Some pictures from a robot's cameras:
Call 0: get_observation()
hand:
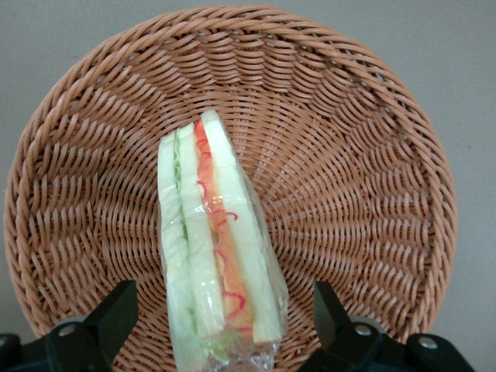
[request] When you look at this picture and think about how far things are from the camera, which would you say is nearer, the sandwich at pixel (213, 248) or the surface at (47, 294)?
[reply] The sandwich at pixel (213, 248), it seems.
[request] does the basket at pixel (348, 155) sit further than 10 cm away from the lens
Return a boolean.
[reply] true
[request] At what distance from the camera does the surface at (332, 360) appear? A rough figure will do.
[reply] That's 8 cm.
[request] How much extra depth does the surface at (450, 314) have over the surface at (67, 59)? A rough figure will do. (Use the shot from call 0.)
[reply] The surface at (450, 314) sits 4 cm further back.
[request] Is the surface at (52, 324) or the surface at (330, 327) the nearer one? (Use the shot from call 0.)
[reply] It looks like the surface at (330, 327) is nearer.
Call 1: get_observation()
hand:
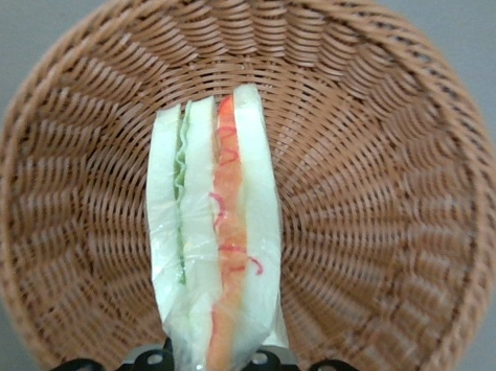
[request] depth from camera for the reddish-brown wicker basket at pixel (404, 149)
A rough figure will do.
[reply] Looks like 25 cm.
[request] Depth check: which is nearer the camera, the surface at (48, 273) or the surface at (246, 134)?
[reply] It looks like the surface at (246, 134) is nearer.
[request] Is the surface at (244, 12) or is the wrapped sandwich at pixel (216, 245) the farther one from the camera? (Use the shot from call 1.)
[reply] The surface at (244, 12), I'd say.
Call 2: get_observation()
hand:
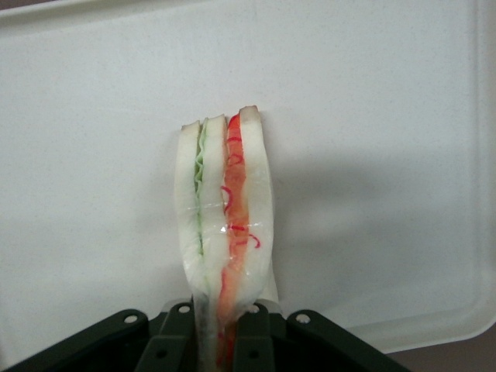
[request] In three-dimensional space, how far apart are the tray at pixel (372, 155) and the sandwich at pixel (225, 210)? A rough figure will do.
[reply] 12 cm
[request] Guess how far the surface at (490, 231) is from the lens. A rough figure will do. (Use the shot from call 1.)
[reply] Its depth is about 22 cm.
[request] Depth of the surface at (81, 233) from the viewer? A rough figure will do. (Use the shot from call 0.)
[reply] Roughly 23 cm.
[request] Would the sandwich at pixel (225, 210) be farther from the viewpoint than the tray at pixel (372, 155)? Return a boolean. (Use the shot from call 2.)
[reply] false
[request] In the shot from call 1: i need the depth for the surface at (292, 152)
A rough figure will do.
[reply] 26 cm from the camera.
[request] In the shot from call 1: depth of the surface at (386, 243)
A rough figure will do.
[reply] 27 cm, roughly.
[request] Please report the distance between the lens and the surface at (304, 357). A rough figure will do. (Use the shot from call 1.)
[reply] 28 cm or so.
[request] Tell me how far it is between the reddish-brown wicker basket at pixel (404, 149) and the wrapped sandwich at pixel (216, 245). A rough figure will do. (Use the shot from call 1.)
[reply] My estimate is 16 cm.
